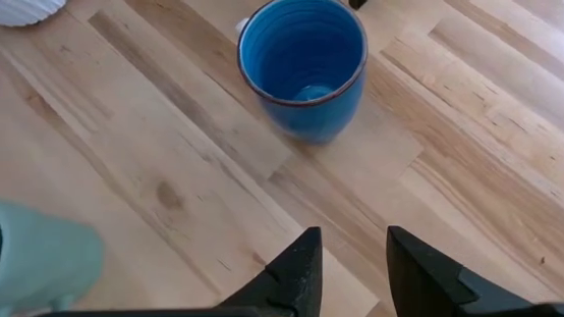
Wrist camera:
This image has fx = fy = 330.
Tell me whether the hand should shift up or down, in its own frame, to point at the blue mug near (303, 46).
up
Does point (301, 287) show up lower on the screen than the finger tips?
yes
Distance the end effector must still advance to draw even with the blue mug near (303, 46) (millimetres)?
192 millimetres
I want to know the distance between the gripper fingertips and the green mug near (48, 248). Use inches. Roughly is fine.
10 inches
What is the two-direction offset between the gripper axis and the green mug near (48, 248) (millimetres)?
left: 210 millimetres / down: 68 millimetres
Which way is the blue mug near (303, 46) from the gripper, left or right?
left
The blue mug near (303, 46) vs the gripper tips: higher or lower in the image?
higher
